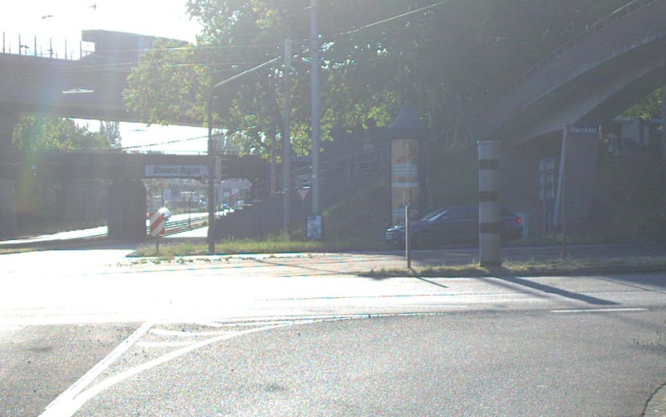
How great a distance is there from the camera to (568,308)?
24.2 meters

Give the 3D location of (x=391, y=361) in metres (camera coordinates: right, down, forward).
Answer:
(0.55, 1.43, 16.67)

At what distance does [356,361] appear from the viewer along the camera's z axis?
16.7 meters

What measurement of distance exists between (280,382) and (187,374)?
3.13 feet

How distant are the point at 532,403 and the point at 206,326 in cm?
805

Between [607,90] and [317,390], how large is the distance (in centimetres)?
5481

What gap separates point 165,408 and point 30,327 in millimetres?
8608

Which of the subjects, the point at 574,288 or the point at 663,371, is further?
the point at 574,288

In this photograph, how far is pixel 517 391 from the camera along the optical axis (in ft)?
47.0

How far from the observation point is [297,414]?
12655 millimetres

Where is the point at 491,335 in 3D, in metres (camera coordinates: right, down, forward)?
(1.79, 1.42, 19.95)

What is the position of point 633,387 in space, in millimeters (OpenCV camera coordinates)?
(2505, 1479, 14723)

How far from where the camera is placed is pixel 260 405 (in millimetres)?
13175

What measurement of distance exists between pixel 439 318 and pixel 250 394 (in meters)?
8.73

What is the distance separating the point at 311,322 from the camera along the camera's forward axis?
71.1 ft

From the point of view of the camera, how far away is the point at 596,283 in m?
30.6

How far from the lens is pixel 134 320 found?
72.5 ft

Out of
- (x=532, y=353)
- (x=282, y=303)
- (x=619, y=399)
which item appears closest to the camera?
(x=619, y=399)

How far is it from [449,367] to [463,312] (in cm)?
736

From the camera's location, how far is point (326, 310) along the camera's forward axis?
23.7m

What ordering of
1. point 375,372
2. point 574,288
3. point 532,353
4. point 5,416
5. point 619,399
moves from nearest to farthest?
1. point 5,416
2. point 619,399
3. point 375,372
4. point 532,353
5. point 574,288

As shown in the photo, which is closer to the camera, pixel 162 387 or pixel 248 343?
pixel 162 387

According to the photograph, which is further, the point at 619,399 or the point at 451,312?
the point at 451,312
